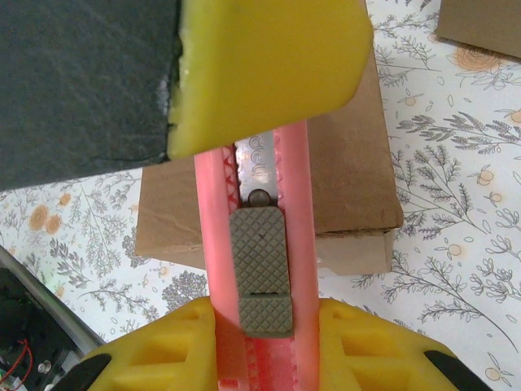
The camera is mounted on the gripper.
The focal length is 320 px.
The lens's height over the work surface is 30 cm.
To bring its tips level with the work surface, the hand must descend 21 cm.
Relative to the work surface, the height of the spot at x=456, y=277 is 0 cm.
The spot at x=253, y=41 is 27 cm above the work surface.
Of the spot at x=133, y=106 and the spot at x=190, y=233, the spot at x=133, y=106 is higher.
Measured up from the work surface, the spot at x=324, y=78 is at 25 cm.
